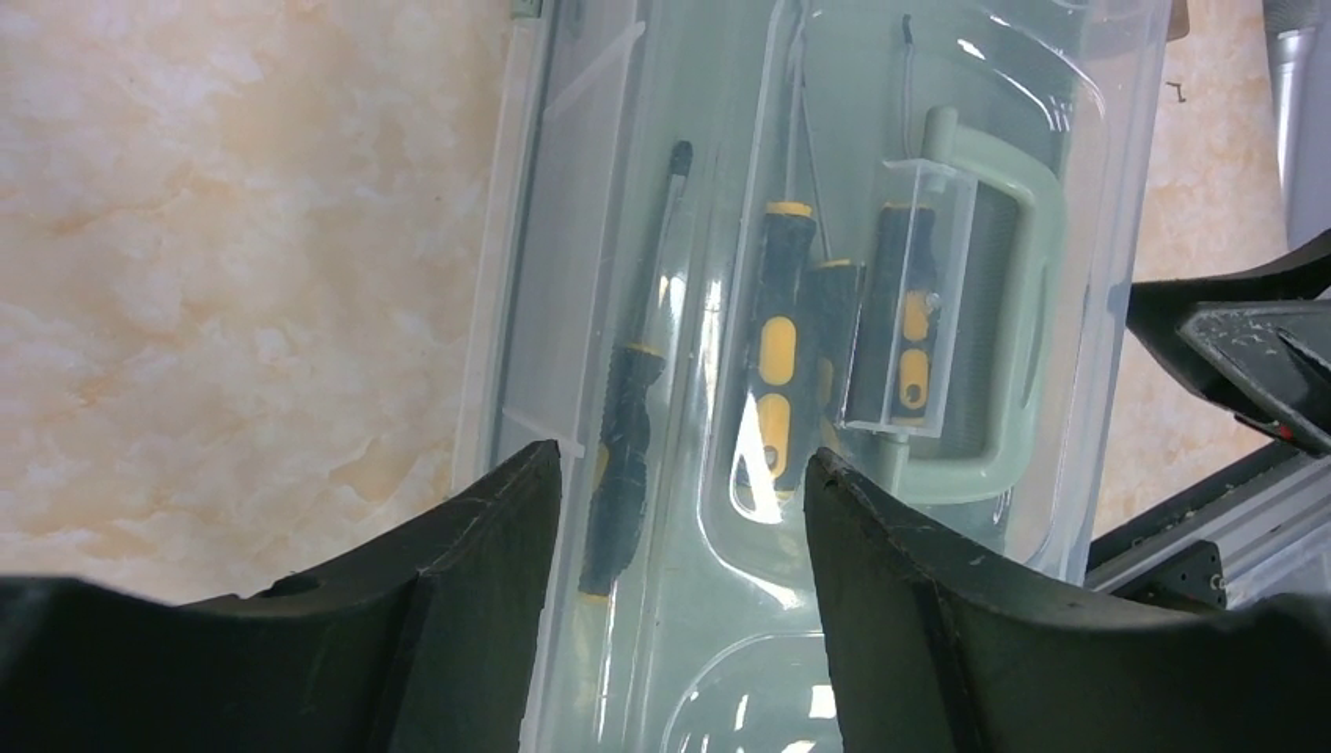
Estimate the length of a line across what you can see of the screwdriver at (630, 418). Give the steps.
Real size ~ 13.8 cm
Endpoints: (603, 596), (673, 145)
Size in pixels = sqrt((673 - 603)**2 + (596 - 145)**2) = 456 px
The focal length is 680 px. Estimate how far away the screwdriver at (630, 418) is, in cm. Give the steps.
Distance from the camera = focal length * real size / size in pixels = 680 * 13.8 / 456 = 20.6 cm
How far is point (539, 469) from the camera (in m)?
0.128
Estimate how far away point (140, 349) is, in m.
0.306
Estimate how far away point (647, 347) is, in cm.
20.6
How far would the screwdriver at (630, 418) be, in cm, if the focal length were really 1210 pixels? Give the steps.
Distance from the camera = focal length * real size / size in pixels = 1210 * 13.8 / 456 = 36.6 cm
